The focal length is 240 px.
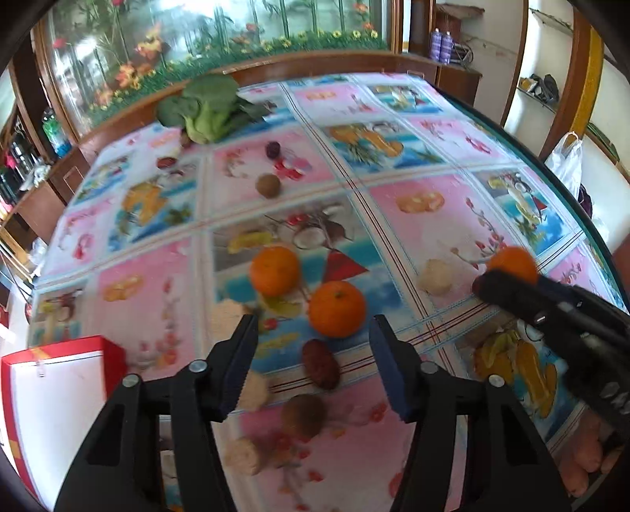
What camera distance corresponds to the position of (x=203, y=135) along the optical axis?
0.899ft

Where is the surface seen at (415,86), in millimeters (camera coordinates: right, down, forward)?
(219, -366, 383)

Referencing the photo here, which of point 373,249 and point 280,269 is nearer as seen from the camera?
point 280,269

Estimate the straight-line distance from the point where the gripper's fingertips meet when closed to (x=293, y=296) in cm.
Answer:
3.3

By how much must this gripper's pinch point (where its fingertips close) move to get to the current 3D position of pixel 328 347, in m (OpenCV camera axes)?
(0.010, 0.018, 0.008)

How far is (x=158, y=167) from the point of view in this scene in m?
0.264

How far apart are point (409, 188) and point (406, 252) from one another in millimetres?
77

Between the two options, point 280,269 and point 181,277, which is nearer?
point 280,269

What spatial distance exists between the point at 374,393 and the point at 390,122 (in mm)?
335

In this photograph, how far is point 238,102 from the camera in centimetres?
27.1

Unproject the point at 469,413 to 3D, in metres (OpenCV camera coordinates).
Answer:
(0.055, 0.053, 0.058)

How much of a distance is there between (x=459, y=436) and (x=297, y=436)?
0.098 m

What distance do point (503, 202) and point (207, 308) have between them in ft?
1.004

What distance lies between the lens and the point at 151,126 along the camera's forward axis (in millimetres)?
377

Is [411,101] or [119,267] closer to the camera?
[119,267]

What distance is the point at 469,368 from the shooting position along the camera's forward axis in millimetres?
121

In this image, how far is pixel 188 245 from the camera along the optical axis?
189 mm

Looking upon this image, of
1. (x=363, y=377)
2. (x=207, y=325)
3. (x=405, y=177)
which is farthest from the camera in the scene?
(x=405, y=177)

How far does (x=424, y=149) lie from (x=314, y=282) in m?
0.224

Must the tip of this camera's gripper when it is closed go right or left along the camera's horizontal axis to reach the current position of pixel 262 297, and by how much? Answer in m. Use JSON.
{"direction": "left", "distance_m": 0.033}

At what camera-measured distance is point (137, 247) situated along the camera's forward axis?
0.636ft

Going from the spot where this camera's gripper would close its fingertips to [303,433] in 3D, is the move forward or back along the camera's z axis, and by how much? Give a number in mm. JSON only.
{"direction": "back", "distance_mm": 32}

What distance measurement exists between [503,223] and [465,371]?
0.157 metres

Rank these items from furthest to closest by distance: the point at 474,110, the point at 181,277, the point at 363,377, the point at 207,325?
the point at 474,110, the point at 181,277, the point at 207,325, the point at 363,377

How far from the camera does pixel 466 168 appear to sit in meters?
0.233

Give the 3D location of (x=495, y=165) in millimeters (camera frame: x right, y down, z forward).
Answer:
(249, -129, 242)

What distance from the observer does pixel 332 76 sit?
39.5 centimetres
